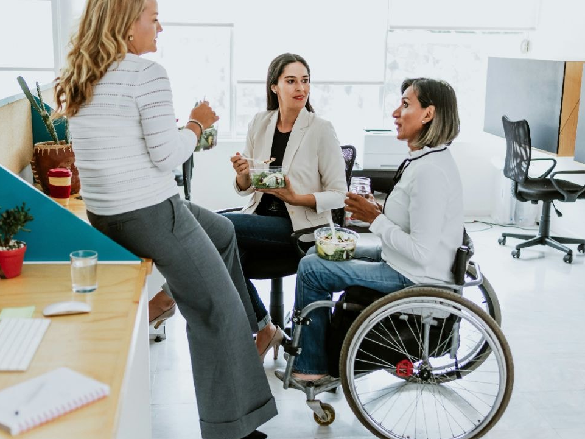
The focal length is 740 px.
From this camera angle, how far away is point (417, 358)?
2.47 meters

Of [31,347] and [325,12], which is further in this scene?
[325,12]

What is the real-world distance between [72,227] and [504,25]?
15.8 feet

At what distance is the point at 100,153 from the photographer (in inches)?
78.5

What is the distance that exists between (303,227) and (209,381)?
2.82 ft

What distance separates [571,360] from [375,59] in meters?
3.24

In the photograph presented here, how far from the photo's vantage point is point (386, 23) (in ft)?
19.0

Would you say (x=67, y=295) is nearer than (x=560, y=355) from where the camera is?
Yes

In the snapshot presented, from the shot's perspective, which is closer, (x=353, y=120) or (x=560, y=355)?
(x=560, y=355)

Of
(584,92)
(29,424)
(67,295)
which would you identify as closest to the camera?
(29,424)

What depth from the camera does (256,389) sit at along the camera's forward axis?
2.44m

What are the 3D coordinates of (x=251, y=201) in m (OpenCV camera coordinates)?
(-0.18, -0.08, 3.19)

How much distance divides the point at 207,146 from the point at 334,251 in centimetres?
58

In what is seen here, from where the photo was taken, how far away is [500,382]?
2354mm

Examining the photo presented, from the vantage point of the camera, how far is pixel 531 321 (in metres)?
3.78

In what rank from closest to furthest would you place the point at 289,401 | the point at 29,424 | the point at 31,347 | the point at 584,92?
the point at 29,424
the point at 31,347
the point at 289,401
the point at 584,92

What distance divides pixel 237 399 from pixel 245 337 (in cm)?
21

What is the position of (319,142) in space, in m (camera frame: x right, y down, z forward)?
(0.12, -0.32, 3.09)

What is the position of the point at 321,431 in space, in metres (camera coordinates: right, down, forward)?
(0.11, 0.77, 2.67)

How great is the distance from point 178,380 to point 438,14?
157 inches

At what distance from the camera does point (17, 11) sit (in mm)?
5435

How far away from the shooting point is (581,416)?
2.82 m

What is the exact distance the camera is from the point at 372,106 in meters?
5.96
